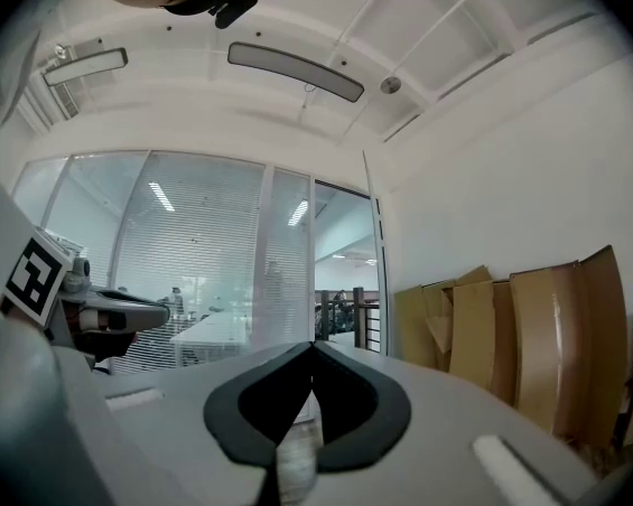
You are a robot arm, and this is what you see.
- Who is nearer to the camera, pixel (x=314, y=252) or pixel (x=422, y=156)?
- Pixel (x=314, y=252)
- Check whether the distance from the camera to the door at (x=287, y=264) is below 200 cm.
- Yes
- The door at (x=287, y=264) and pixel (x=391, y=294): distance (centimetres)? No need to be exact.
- About 114 cm
